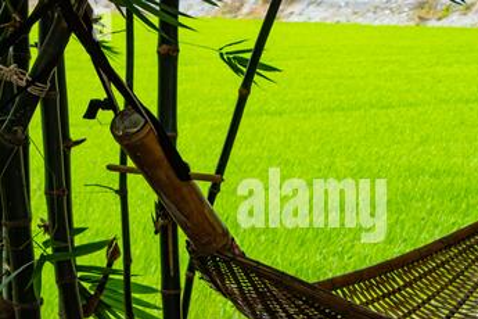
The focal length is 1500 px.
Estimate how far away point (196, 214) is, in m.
4.41
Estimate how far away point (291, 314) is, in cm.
492.7
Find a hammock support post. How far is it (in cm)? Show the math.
Position in the image: (171, 185)
Edge pixels: (118, 114), (220, 250)
Span in pixels = √((220 − 118)² + (250 − 114)²) = 170 px
Physical span ≈ 48.7 cm
Distance = focal length × physical span ÷ span in pixels = 1500 × 48.7 ÷ 170 = 429.7 cm
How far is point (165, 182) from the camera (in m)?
4.25
